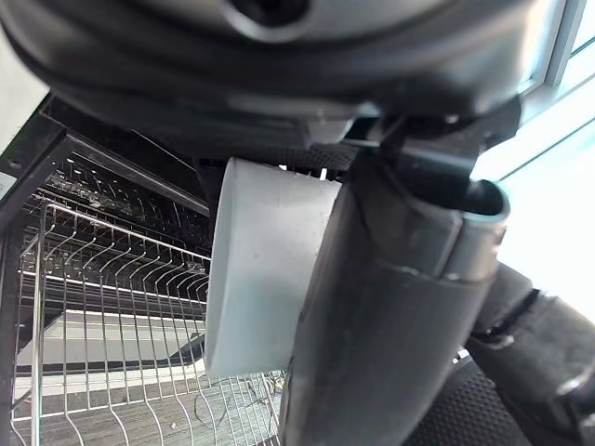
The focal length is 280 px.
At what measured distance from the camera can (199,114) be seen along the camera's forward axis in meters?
0.05

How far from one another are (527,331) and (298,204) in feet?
0.47

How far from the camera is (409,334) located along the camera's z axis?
58 mm

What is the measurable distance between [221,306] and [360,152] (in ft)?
0.21

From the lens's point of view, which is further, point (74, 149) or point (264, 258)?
point (74, 149)

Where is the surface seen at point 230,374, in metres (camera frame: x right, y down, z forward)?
(-0.028, 0.048, 0.098)

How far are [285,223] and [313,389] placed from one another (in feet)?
0.15

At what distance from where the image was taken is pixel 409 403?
0.216ft

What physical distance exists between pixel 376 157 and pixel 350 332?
0.04 m

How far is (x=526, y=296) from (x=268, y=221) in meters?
0.15

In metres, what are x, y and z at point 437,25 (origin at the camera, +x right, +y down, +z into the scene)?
(0.018, -0.030, 0.041)

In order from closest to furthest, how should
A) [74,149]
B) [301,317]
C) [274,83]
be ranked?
1. [274,83]
2. [301,317]
3. [74,149]

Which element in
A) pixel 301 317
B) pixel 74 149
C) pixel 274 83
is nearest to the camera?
pixel 274 83

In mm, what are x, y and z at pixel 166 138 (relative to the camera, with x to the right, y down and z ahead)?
(-33, -22, 66)

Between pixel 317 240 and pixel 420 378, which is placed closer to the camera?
pixel 420 378

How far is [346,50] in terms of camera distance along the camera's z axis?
44 millimetres

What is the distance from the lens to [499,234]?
52 millimetres

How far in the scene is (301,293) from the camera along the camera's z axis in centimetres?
9.0

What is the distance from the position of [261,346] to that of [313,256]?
34 mm

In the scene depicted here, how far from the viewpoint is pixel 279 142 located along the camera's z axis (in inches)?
2.49

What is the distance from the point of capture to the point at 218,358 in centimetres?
9.6

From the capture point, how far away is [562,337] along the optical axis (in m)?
0.14

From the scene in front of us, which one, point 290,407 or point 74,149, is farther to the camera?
point 74,149
